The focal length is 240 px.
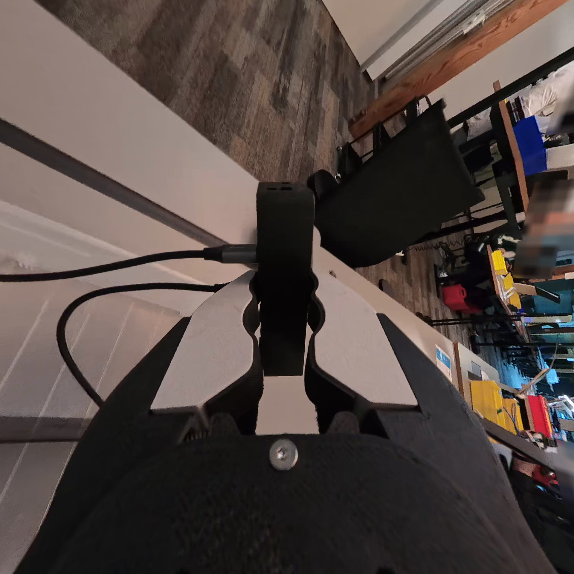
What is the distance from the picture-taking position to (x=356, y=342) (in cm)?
8.2

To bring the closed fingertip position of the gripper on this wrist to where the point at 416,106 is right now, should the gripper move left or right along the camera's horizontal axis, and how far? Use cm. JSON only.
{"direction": "right", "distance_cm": 93.2}

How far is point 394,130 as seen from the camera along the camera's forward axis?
3528 mm

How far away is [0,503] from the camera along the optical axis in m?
0.20

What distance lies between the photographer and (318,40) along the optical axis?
2.39 meters

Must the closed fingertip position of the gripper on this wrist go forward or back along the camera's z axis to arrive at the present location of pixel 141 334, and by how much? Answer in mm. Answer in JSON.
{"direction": "forward", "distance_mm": 144}

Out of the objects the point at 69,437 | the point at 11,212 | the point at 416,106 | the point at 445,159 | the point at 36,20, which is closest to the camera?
the point at 11,212

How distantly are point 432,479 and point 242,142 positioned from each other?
5.525 feet

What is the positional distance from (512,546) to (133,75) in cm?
157.4

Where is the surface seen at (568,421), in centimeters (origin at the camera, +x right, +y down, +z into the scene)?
(419.7, 200.6, 359.5)

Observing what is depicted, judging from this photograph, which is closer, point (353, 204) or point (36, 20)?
point (36, 20)

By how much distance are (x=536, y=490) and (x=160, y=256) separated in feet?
6.47

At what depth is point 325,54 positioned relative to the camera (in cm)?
245.5

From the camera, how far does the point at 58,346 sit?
23.3 centimetres

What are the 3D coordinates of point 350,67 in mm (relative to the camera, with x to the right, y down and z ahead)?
(765, -2630, 2885)

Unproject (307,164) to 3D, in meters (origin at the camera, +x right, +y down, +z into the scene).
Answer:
(0.157, -0.949, 1.871)

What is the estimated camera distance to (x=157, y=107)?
35.2 cm

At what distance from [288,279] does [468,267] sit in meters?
4.57

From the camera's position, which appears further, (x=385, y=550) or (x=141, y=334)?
(x=141, y=334)

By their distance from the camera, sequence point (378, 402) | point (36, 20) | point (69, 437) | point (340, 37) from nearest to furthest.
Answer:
point (378, 402) → point (69, 437) → point (36, 20) → point (340, 37)

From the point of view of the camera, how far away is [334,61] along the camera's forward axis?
2.58 m

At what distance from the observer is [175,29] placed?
4.085 ft

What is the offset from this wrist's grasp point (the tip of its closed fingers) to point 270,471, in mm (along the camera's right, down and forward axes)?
(-2, 44, -97)

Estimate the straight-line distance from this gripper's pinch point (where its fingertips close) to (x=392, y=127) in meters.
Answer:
4.36

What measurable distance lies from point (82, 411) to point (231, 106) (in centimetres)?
169.3

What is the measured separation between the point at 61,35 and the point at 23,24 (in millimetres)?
32

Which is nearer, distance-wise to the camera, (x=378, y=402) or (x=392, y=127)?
(x=378, y=402)
